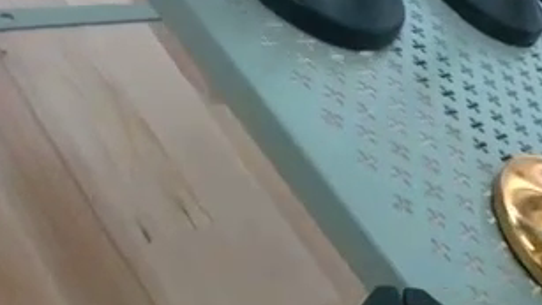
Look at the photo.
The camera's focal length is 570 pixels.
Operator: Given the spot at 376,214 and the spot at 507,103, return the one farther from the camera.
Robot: the spot at 507,103
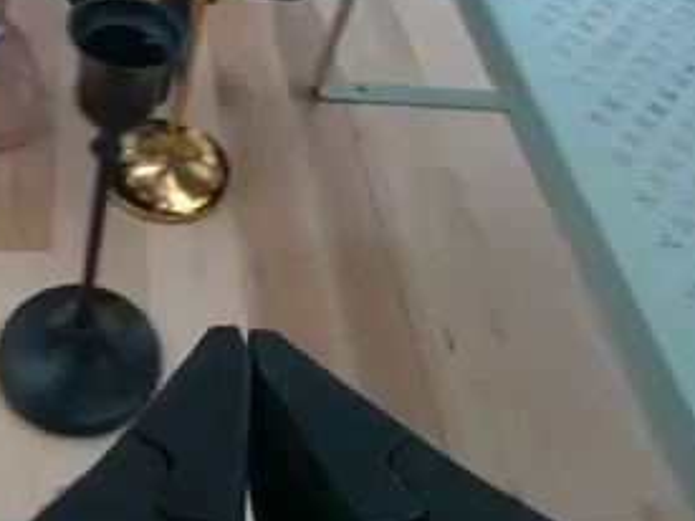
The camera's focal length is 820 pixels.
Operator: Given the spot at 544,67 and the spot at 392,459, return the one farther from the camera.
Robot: the spot at 544,67
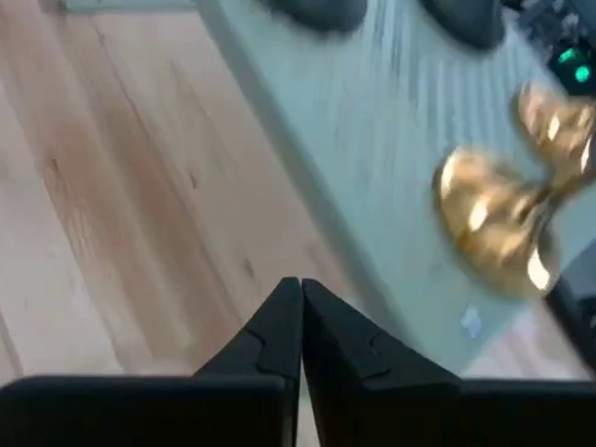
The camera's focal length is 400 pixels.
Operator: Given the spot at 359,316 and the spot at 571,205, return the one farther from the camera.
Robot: the spot at 571,205
